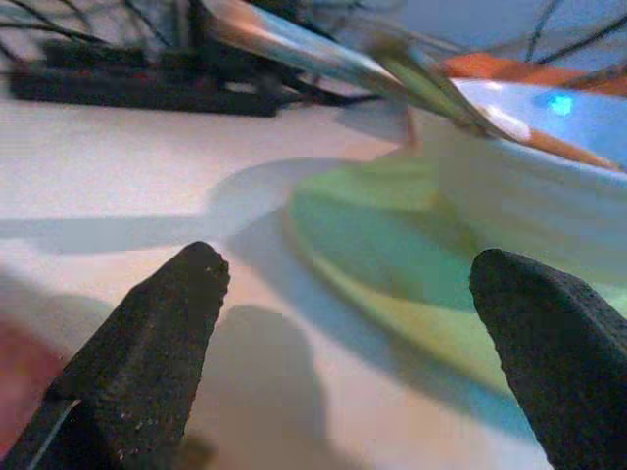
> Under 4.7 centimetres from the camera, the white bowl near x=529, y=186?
No
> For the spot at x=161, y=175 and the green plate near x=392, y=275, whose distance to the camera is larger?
The spot at x=161, y=175
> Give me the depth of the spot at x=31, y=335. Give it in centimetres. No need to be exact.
18 centimetres
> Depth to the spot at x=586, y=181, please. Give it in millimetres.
104 millimetres
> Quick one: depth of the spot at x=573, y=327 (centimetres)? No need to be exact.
7 centimetres
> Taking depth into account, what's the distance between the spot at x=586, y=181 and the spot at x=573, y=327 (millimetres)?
56 millimetres
